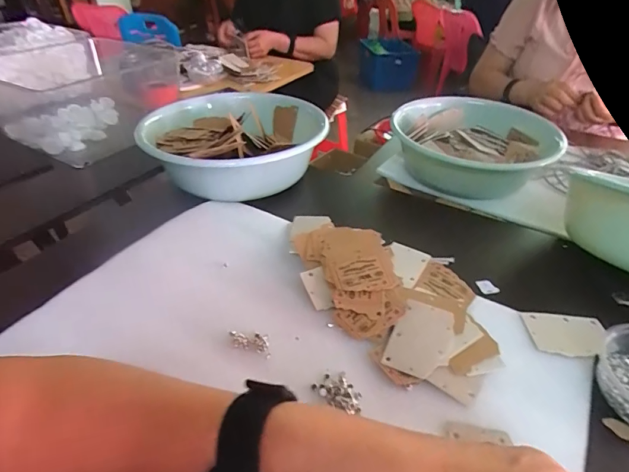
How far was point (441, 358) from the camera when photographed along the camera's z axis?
37.3 centimetres

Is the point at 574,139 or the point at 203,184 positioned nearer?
the point at 203,184

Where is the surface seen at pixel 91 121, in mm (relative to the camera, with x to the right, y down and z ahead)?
(-521, -267, 905)

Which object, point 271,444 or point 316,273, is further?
point 316,273

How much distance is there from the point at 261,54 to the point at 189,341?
137.0cm

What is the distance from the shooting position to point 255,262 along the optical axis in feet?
1.61

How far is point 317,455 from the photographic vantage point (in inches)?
6.40

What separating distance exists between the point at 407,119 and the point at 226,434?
28.88 inches

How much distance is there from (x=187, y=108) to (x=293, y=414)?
702 mm

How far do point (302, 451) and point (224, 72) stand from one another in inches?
50.22

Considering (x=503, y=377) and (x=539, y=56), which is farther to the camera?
(x=539, y=56)

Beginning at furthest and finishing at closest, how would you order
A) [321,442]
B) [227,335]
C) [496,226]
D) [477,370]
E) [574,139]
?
1. [574,139]
2. [496,226]
3. [227,335]
4. [477,370]
5. [321,442]

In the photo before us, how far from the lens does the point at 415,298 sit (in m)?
0.43

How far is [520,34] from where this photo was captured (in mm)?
1145

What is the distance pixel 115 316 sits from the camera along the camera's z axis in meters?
0.41

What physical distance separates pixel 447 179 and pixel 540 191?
0.19 metres

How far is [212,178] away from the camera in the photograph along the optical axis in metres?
0.56

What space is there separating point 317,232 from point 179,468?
344 mm

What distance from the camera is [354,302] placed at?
16.77 inches

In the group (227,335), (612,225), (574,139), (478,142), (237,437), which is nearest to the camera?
(237,437)

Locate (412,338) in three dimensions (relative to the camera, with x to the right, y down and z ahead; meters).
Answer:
(0.099, 0.104, 0.390)

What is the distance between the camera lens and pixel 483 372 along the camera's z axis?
14.59 inches

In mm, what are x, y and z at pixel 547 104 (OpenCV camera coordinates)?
(642, -364, 1068)
